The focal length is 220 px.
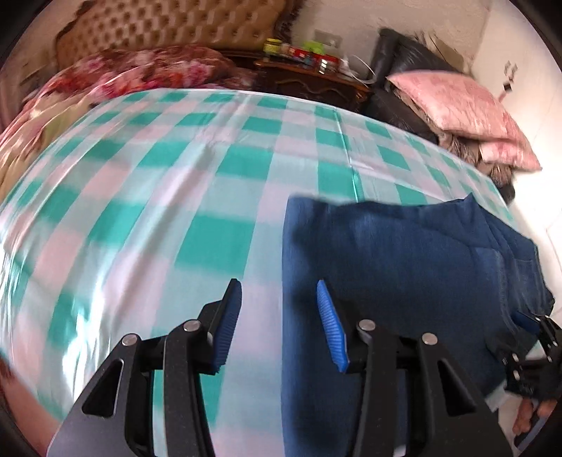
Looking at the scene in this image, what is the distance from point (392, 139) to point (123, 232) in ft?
1.57

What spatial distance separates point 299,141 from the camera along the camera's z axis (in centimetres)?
30.0

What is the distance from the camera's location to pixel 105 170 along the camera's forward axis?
209mm

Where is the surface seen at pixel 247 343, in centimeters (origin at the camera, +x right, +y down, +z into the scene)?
(-2.4, 7.7, 13.6)

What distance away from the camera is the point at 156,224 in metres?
0.18

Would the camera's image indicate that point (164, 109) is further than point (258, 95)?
No

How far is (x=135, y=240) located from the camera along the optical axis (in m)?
0.17

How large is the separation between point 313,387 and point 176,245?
152mm

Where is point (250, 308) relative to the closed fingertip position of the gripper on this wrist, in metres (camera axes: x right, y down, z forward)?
(-0.022, 0.021, 0.021)

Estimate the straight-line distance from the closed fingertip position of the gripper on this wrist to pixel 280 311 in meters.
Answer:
0.03

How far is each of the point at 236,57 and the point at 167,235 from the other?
1310 mm

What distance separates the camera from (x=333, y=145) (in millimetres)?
309

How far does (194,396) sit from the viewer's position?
42mm

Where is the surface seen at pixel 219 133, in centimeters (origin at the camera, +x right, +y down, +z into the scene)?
(-9.1, -14.4, 28.5)

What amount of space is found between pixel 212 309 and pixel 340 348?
0.06 m

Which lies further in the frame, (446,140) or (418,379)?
(446,140)

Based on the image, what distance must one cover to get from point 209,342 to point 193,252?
4.51 inches

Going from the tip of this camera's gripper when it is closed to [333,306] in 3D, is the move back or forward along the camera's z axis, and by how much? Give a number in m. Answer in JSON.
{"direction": "back", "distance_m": 0.041}

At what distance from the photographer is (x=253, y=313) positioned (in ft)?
0.49

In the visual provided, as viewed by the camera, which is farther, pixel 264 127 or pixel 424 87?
pixel 424 87

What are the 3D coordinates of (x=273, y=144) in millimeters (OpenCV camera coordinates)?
(-11, -121, 283)

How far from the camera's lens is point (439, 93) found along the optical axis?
541 millimetres

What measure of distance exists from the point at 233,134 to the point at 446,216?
0.32 meters

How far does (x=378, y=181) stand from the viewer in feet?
0.89

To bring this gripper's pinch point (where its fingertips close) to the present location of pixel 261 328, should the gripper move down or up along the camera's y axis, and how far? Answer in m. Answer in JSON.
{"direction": "down", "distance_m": 0.033}

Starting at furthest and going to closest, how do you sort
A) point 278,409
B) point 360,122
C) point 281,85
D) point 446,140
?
point 281,85 → point 446,140 → point 360,122 → point 278,409

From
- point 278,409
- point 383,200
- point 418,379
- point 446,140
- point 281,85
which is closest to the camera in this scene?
point 418,379
